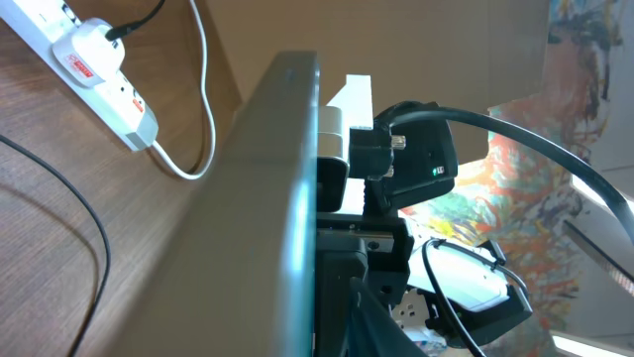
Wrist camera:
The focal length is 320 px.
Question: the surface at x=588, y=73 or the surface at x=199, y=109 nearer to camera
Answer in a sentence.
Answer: Pretty sure it's the surface at x=199, y=109.

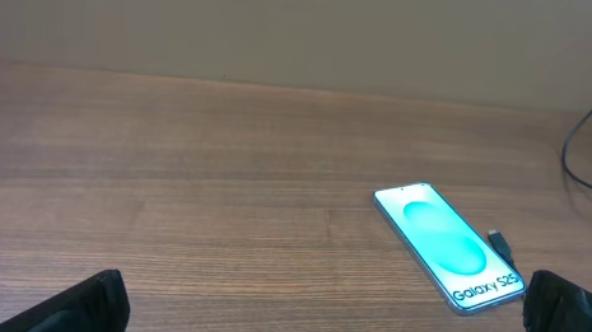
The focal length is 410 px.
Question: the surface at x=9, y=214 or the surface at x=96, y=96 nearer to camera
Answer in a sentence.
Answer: Pretty sure it's the surface at x=9, y=214.

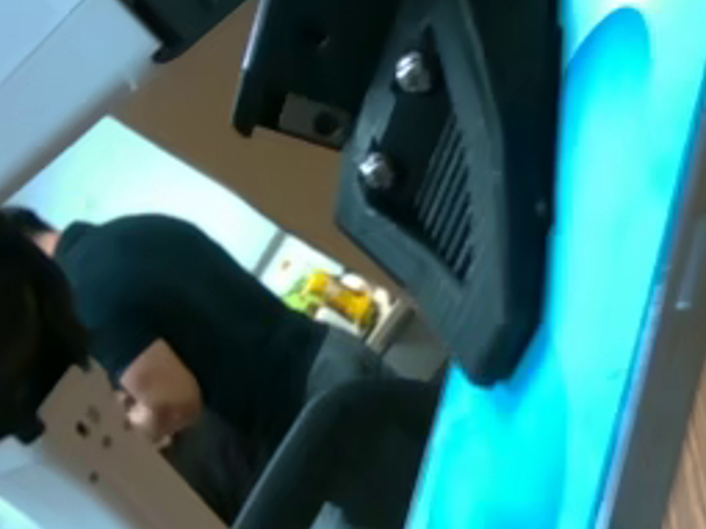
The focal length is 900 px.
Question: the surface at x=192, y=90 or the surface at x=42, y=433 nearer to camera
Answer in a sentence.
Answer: Pretty sure it's the surface at x=42, y=433.

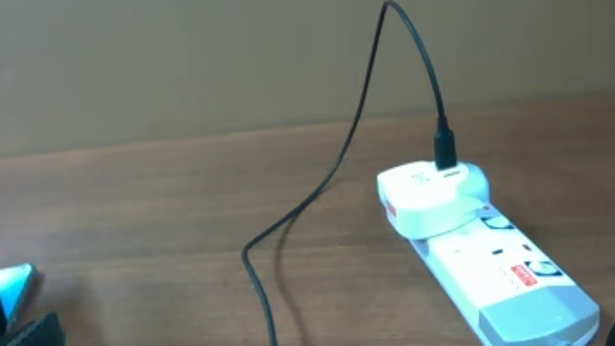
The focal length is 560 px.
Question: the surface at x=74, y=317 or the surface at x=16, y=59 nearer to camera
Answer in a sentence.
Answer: Pretty sure it's the surface at x=74, y=317.

